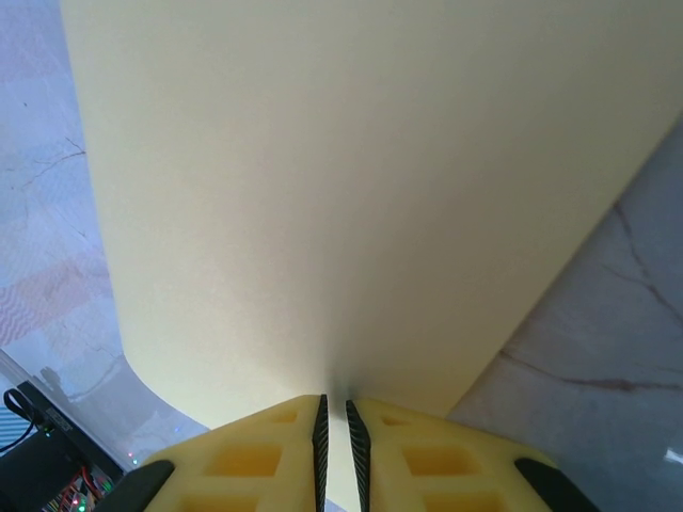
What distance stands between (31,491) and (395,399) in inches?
17.57

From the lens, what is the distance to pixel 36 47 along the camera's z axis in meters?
0.098

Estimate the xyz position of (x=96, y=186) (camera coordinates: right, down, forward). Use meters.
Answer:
(-0.066, -0.020, 0.115)

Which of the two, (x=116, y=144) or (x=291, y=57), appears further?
(x=116, y=144)

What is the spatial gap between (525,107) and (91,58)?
0.087 meters

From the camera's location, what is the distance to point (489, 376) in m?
0.065

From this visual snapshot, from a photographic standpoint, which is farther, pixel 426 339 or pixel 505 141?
pixel 426 339

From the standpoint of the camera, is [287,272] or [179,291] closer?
[287,272]

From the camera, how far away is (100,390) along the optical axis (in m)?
0.249

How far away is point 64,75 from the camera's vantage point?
0.318 feet

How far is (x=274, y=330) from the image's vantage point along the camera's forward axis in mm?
96

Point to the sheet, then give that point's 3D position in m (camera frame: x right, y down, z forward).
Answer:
(351, 192), at (0.002, -0.010, 0.063)

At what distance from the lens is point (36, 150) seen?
129 mm

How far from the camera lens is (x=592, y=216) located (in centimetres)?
4.5

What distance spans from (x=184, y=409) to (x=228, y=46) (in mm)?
146

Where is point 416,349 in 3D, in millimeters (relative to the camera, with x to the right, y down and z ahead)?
(14, 16, 72)

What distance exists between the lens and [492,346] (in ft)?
0.203

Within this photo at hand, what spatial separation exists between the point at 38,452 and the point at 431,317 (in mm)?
465
